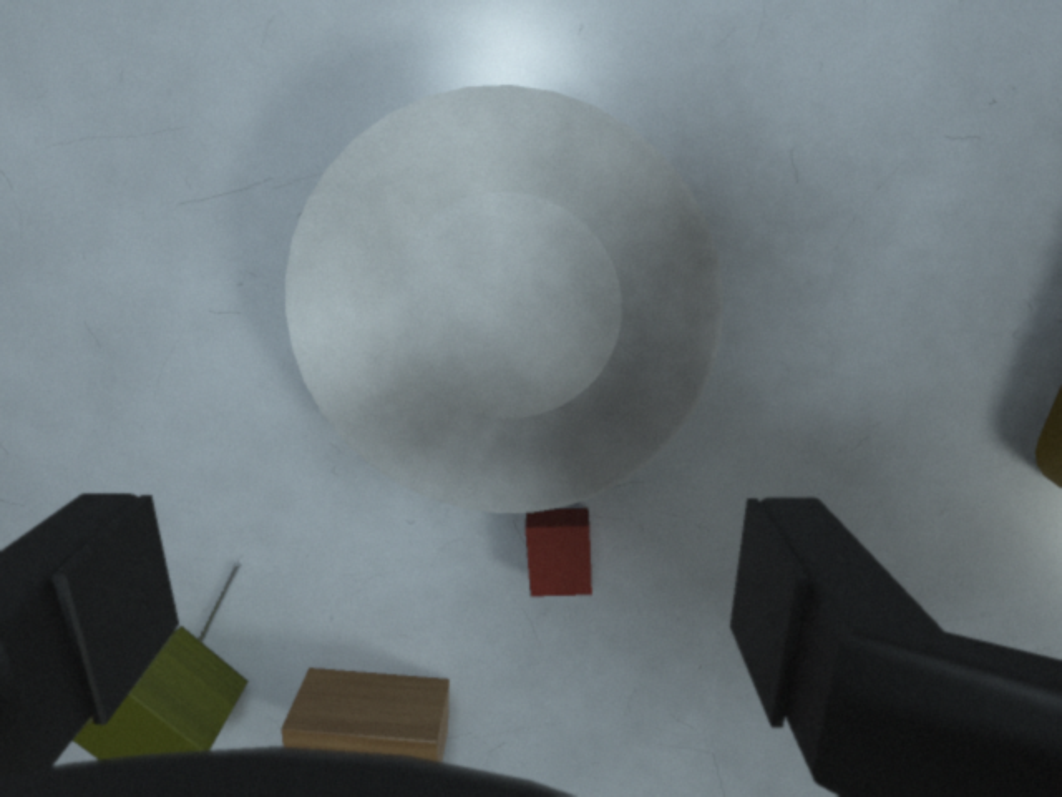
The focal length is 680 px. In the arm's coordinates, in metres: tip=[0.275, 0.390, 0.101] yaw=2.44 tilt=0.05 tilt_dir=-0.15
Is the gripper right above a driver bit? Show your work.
Driver bit: pixel (219, 601)
Spot straight below the gripper: (524, 267)
Gap right in the picture ≈ -0.155 m
Gap up in the picture ≈ -0.173 m
Picture right, in the arm's axes = (cos(yaw), sin(yaw)) = (cos(2.44), sin(2.44)) = (-0.764, 0.645)
Picture up, in the arm's axes = (-sin(yaw), cos(yaw)) = (-0.645, -0.764)
Move = gap right · picture right + gap up · picture up = -0.155 · (-0.764, 0.645) + (-0.173) · (-0.645, -0.764) = (0.230, 0.032) m
Goal = tip + move = (0.275, 0.390) + (0.230, 0.032) = (0.505, 0.422) m
Distance to move = √(0.230² + 0.032²) = 0.232 m
Lined up (within 0.02 m)? 0.232 ≥ 0.02, so no
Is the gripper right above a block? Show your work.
Block: pixel (560, 552)
Spot straight below the gripper: (524, 267)
Gap right in the picture ≈ 0.018 m
Gap up in the picture ≈ -0.128 m
Picture right, in the arm's axes = (cos(yaw), sin(yaw)) = (cos(2.44), sin(2.44)) = (-0.764, 0.645)
Picture up, in the arm's axes = (-sin(yaw), cos(yaw)) = (-0.645, -0.764)
Move = gap right · picture right + gap up · picture up = 0.018 · (-0.764, 0.645) + (-0.128) · (-0.645, -0.764) = (0.069, 0.109) m
Goal = tip + move = (0.275, 0.390) + (0.069, 0.109) = (0.344, 0.499) m
Distance to move = √(0.069² + 0.109²) = 0.129 m
Lined up (within 0.02 m)? 0.129 ≥ 0.02, so no
